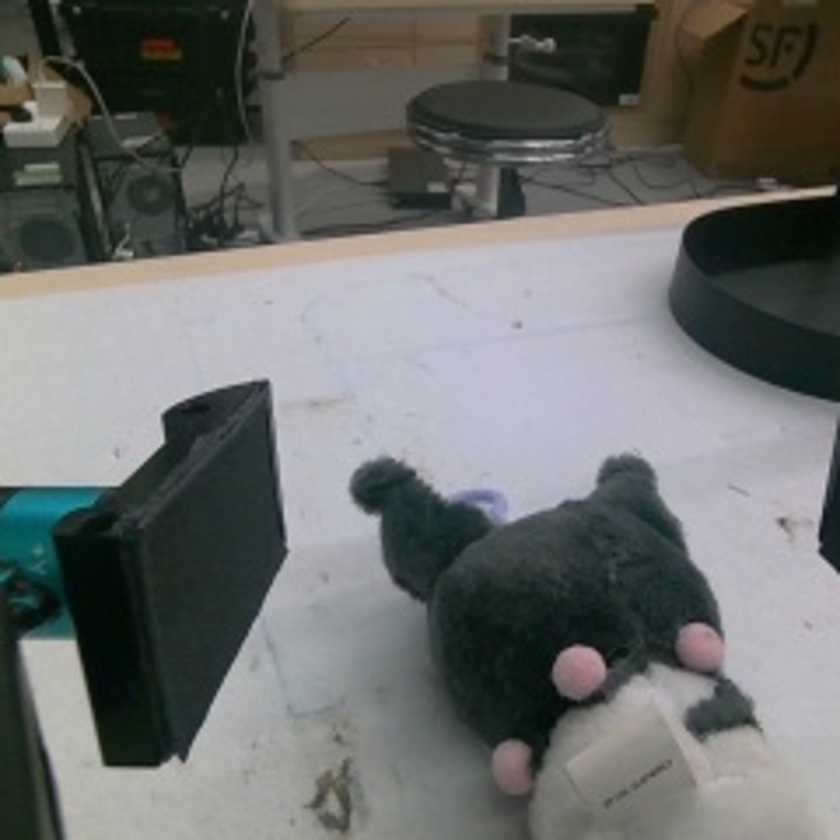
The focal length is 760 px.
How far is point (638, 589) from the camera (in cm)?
16.3
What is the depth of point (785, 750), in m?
0.189
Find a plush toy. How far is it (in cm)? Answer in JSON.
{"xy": [575, 638], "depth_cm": 15.3}
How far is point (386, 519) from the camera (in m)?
0.194
